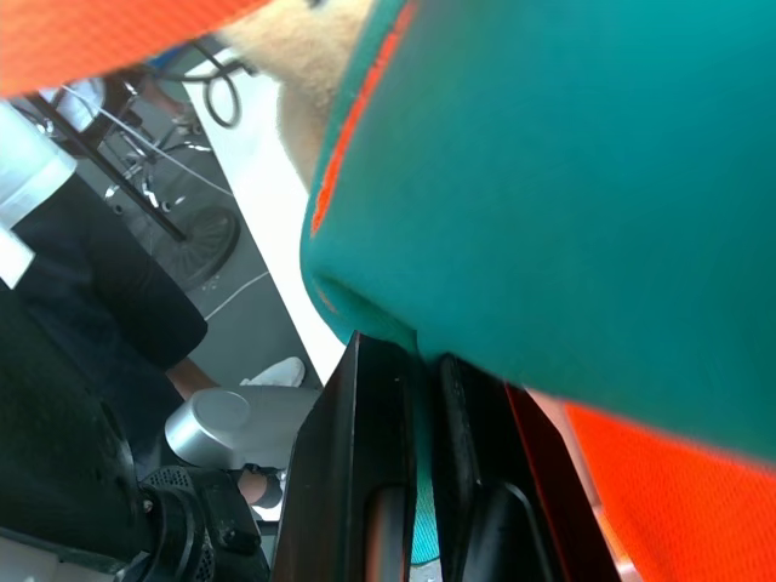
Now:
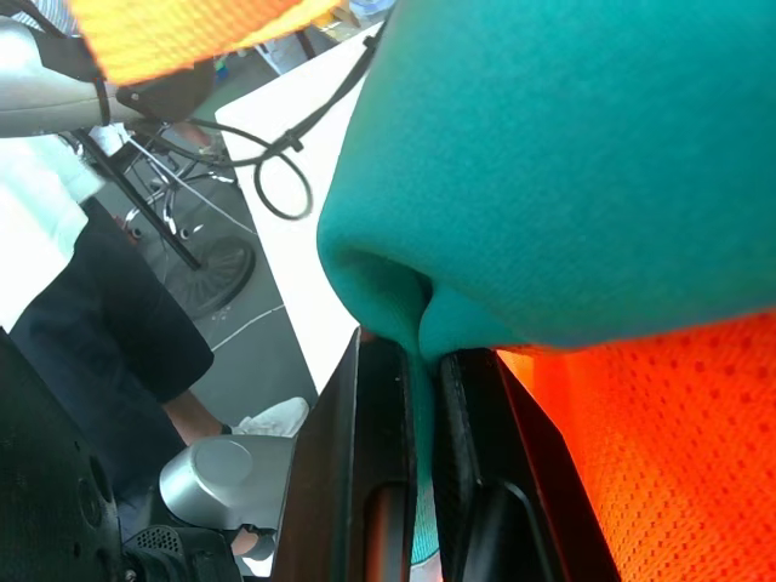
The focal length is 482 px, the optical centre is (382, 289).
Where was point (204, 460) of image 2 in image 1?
[204, 408]
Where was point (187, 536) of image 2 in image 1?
[196, 474]
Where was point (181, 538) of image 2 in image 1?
[190, 475]
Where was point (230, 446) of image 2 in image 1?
[229, 396]
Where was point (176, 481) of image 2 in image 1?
[180, 430]
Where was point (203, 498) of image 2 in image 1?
[206, 442]
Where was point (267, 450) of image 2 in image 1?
[264, 398]
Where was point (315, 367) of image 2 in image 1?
[299, 313]
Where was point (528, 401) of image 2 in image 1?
on the gripper
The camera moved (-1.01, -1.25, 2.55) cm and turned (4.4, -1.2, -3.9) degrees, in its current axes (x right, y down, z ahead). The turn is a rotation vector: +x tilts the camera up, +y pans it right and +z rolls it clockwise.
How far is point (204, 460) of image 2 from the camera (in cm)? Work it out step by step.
In image 1: (204, 408)
Lens distortion: small
With the camera's turn undone = (204, 408) rotated by (-4.4, 1.2, 3.9) degrees = (203, 435)
Disparity in y = 435 − 460 = -25 px
Pixels from centre = 435 − 289 = 146 px
Depth = (focal length × move down − pixels from centre × move ahead) / disparity = (482 × (-1.25) − 146 × 2.55) / (-25) = (-602.5 − 372.3) / (-25) = -974.8 / (-25) = 39.0 cm
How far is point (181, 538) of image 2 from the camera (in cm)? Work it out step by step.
In image 1: (190, 475)
Lens distortion: small
With the camera's turn undone = (190, 475) rotated by (-4.4, 1.2, 3.9) degrees = (182, 503)
Disparity in y = 503 − 538 = -35 px
Pixels from centre = 503 − 289 = 214 px
Depth = (focal length × move down − pixels from centre × move ahead) / disparity = (482 × (-1.25) − 214 × 2.55) / (-35) = (-602.5 − 545.7) / (-35) = -1148.2 / (-35) = 32.8 cm
